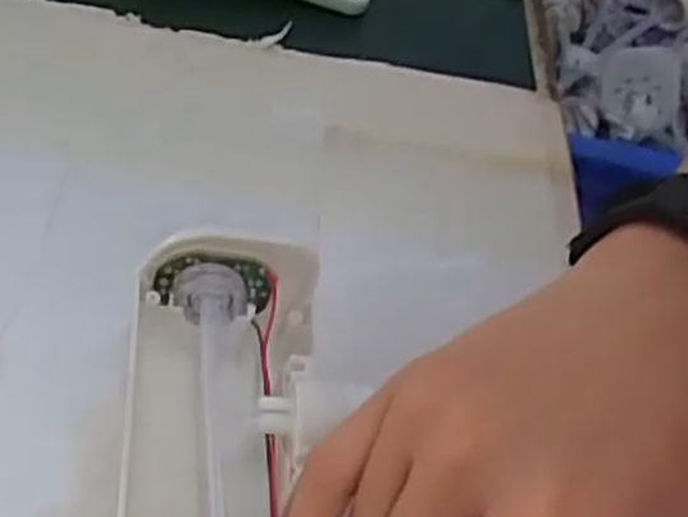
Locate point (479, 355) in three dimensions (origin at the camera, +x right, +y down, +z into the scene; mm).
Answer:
(32, 24, 246)

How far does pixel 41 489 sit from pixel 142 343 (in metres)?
0.057

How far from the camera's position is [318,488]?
263mm

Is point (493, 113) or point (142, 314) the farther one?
point (493, 113)

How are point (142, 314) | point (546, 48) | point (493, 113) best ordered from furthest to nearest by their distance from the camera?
point (546, 48)
point (493, 113)
point (142, 314)

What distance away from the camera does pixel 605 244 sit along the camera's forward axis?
27.7 centimetres

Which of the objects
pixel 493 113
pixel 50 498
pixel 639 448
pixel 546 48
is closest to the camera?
pixel 639 448

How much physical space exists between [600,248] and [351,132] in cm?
17.2

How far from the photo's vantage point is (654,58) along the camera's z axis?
25.75 inches

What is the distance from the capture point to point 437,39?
18.70 inches

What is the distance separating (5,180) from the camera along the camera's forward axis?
0.353 metres

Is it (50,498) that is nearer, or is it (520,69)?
(50,498)

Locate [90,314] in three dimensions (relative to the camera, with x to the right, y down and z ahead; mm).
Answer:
(-91, 20, 330)

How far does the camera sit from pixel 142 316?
12.27 inches

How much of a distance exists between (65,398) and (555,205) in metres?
0.220

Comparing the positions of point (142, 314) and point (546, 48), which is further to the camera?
point (546, 48)

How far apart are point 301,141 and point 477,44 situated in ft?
0.391

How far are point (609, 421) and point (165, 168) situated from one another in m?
0.217

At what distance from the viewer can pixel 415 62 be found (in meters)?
0.463

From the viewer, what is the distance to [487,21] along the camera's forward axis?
0.498 metres

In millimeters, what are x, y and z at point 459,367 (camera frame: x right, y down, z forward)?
(27, 27, 246)

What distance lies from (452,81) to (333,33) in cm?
6.2

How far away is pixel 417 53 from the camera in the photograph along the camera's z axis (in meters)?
0.465
